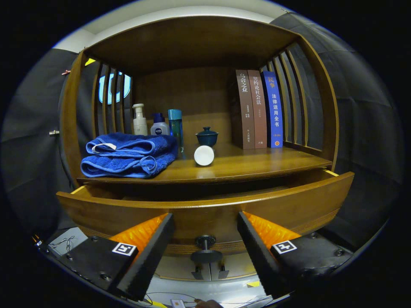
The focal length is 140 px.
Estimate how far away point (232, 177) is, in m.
0.195
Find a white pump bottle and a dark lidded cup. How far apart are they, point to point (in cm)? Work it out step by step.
White pump bottle: at (139, 120), depth ~ 37.4 cm
Dark lidded cup: at (206, 137), depth ~ 40.0 cm
Gap across the image ~ 21.1 cm
Depth gap = 40.0 - 37.4 = 2.6 cm
Straight-line distance = sqrt(gap across the image**2 + depth gap**2) = sqrt(21.1**2 + 2.6**2) = 21.3 cm
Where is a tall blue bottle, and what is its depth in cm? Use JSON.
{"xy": [175, 128], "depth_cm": 37.6}
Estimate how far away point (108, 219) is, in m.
0.134
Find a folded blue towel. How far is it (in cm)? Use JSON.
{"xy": [128, 155], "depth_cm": 20.4}
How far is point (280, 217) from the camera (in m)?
0.135
